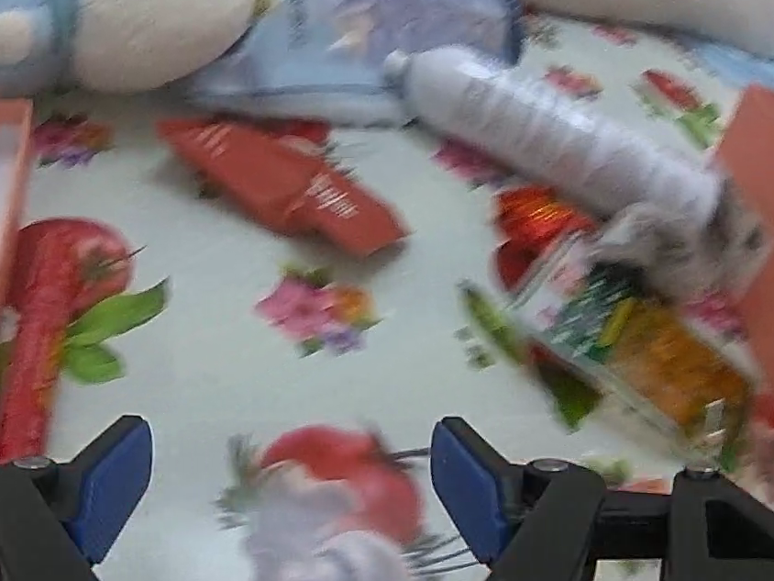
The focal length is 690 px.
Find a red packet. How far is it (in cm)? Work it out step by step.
Position in the image: (287, 181)
Edge pixels: (159, 132), (399, 239)
Apparent span = √((399 − 159)² + (239 − 132)²) = 263 px
Actual span ≈ 13.9 cm
Depth = focal length × actual span / apparent span = 690 × 13.9 / 263 = 36.5 cm
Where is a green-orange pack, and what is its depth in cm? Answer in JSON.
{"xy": [635, 346], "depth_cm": 31.5}
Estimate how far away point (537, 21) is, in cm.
62.5
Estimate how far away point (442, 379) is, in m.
0.303
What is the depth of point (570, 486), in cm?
9.4
